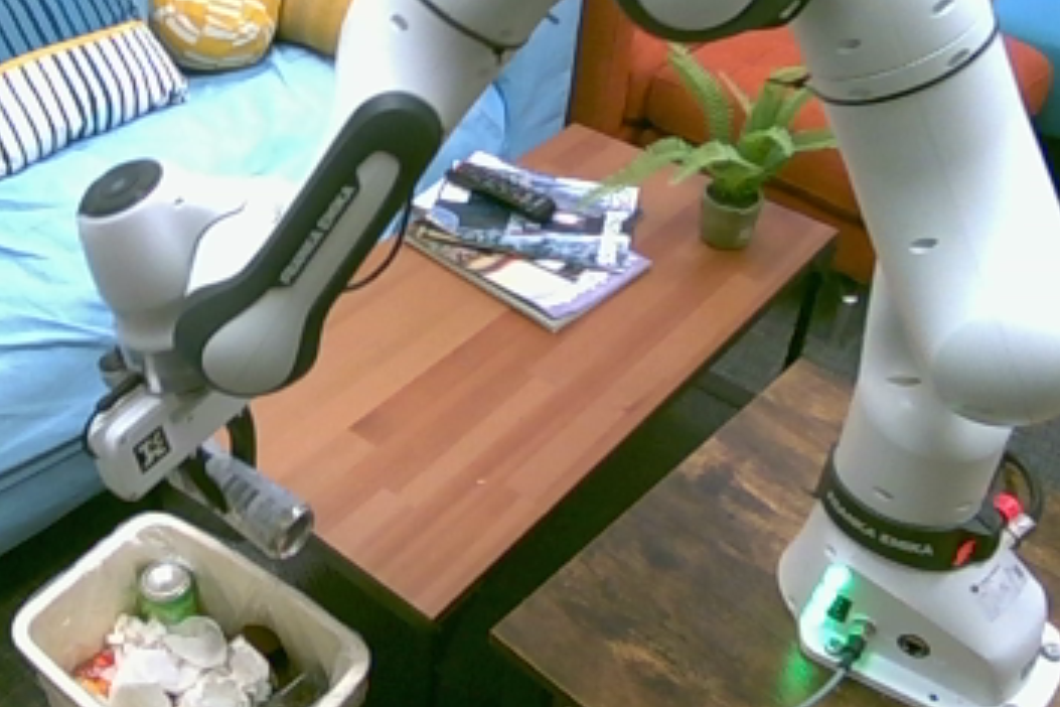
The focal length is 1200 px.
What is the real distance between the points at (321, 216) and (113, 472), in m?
0.310
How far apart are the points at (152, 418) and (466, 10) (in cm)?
42.2
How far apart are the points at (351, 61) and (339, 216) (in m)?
0.100
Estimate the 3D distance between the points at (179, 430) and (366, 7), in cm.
39.7
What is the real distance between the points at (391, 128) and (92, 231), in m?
0.248
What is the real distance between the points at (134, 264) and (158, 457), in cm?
18.9
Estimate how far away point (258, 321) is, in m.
0.802
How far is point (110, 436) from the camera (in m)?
0.932
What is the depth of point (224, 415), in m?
1.016
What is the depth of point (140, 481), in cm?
96.6
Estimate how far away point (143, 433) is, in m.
0.955
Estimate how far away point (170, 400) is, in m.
0.962
